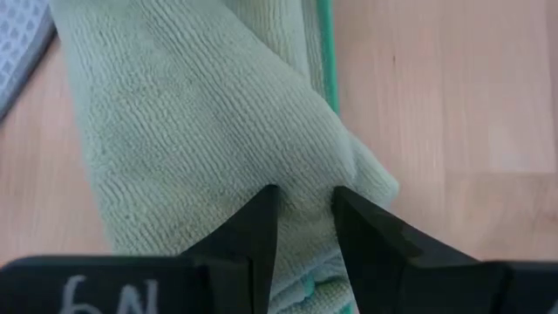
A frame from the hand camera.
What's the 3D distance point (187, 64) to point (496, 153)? About 14.0 cm
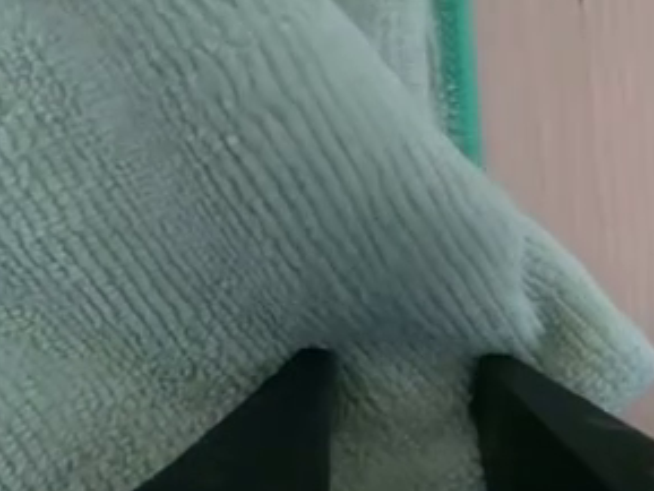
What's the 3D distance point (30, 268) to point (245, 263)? About 3.5 cm
